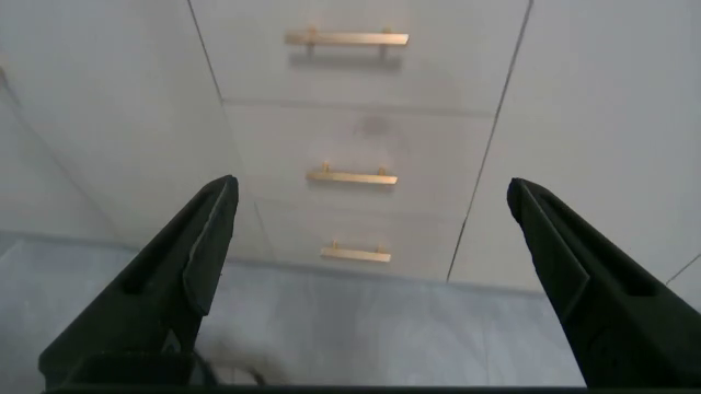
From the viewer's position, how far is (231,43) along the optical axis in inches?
18.93

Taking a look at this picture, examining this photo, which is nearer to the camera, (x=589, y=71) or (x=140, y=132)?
(x=589, y=71)

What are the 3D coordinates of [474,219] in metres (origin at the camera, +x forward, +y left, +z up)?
(0.686, -0.240, -0.044)

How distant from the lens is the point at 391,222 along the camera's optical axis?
0.723m

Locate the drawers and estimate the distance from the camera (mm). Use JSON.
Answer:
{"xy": [362, 142], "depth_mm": 583}

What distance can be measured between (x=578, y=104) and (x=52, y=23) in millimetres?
738

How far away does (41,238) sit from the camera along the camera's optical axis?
106.4 cm

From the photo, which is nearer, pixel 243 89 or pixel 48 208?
pixel 243 89

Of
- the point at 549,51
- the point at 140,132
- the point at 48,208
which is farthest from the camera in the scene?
the point at 48,208

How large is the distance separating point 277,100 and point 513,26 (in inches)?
13.02

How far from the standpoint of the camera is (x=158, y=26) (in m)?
0.472

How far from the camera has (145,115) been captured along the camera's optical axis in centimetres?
59.2

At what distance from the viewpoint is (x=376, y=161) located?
0.608m

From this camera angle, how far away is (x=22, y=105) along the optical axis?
622 millimetres

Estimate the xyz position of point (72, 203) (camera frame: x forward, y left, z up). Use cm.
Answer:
(83.7, 65.5, -1.5)

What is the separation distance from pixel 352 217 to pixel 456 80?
1.127 ft

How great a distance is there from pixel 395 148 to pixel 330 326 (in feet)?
1.643

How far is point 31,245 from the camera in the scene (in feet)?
3.446
